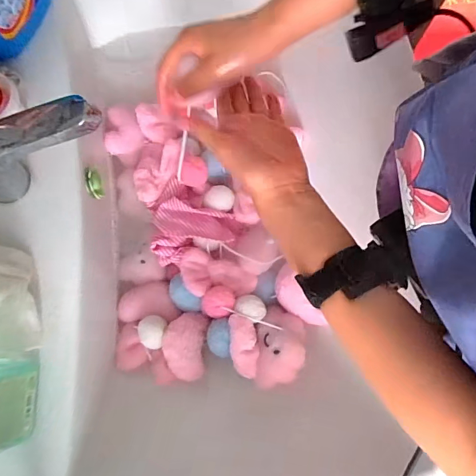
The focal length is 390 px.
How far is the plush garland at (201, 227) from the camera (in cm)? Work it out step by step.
Opposite edges: (153, 105), (155, 379)
Actual span ~ 33.2 cm
Span in pixels = sqrt((155 - 153)**2 + (379 - 105)**2) = 274 px
Distance = focal length * actual span / span in pixels = 390 * 33.2 / 274 = 47.3 cm
